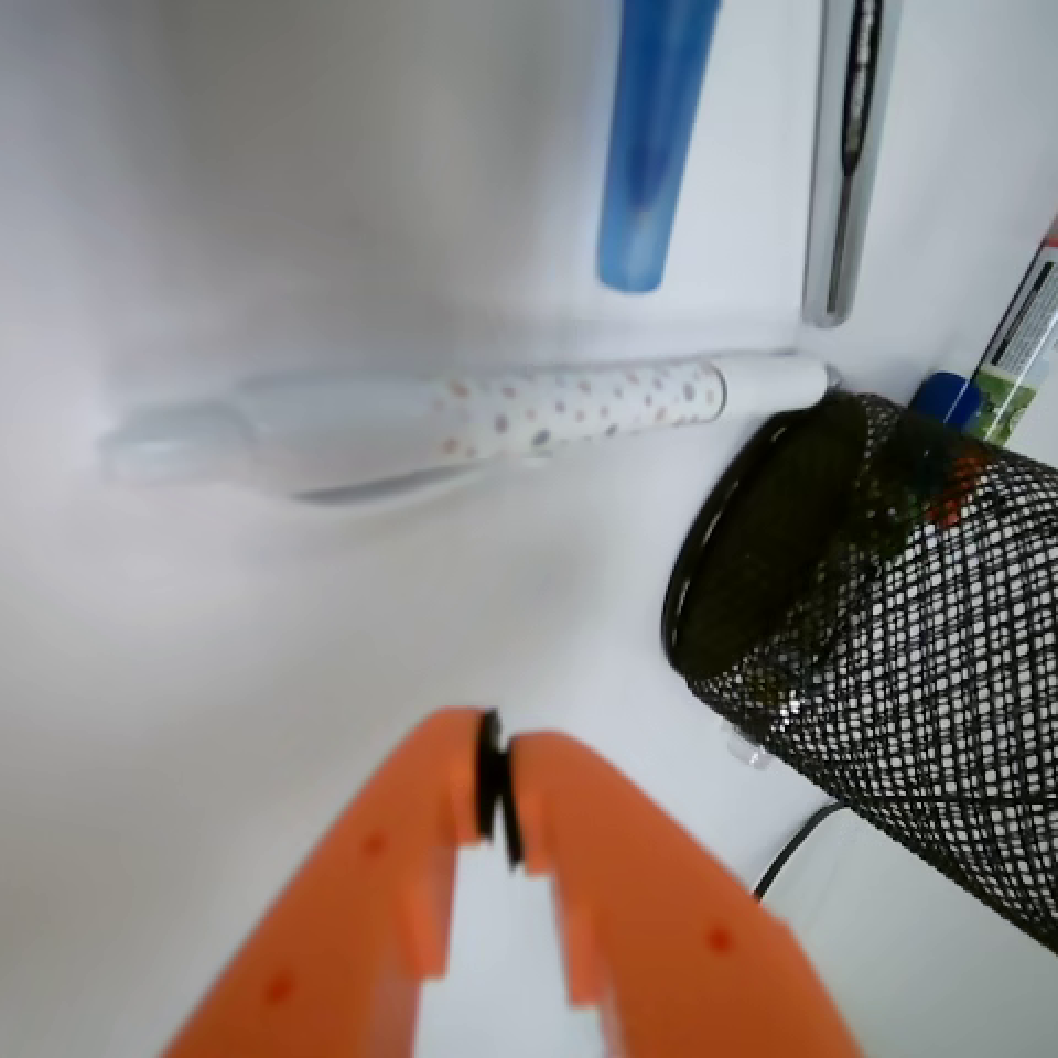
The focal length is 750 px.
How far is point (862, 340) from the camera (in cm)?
18.2
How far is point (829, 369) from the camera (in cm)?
17.5
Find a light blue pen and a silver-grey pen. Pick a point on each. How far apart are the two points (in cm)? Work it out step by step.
Light blue pen: at (649, 133), depth ≈ 9.5 cm
Silver-grey pen: at (847, 155), depth ≈ 13.5 cm
Gap across the image ≈ 4.3 cm
Depth gap = 13.5 - 9.5 = 4.0 cm
Straight-line distance = √(gap across the image² + depth gap²) = √(4.3² + 4.0²) = 5.9 cm
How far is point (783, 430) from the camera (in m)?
0.174
